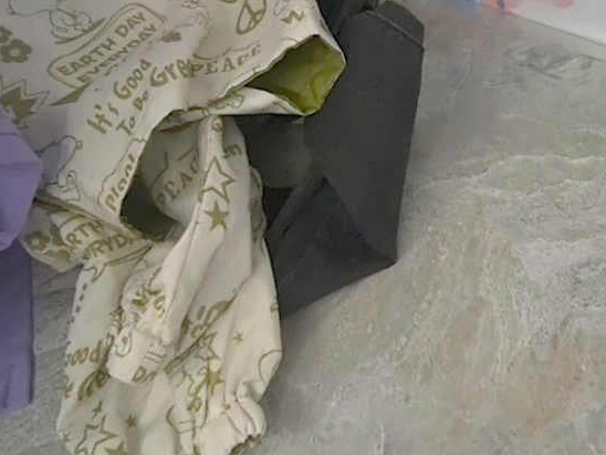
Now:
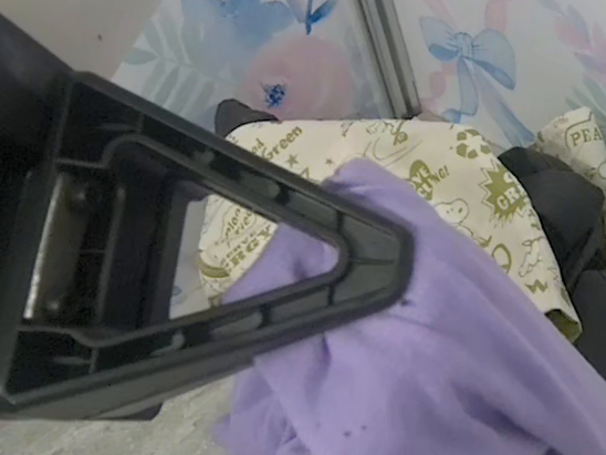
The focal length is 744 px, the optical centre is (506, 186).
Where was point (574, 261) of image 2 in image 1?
[338, 5]
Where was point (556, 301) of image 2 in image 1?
[314, 29]
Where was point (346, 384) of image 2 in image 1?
moved
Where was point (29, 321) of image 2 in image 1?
moved
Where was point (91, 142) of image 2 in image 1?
moved
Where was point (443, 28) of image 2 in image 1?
out of view
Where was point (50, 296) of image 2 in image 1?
moved
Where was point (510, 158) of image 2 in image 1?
out of view
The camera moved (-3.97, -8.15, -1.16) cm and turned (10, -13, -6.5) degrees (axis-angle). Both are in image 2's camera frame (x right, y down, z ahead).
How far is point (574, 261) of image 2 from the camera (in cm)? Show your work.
In image 1: (338, 5)
Lens distortion: small, but non-square pixels can throw off triangulation
Estimated depth ≈ 55.3 cm
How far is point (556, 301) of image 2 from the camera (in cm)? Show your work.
In image 1: (314, 29)
Lens distortion: small, but non-square pixels can throw off triangulation
Estimated depth ≈ 47.1 cm
